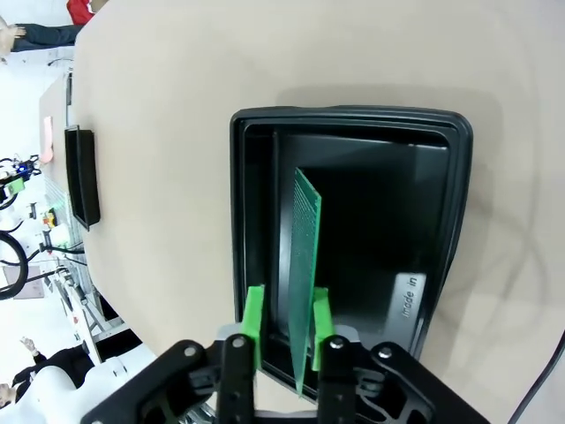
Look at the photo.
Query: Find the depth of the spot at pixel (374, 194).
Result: roughly 7 inches
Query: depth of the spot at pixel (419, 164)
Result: roughly 6 inches
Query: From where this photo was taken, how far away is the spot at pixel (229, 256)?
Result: roughly 11 inches
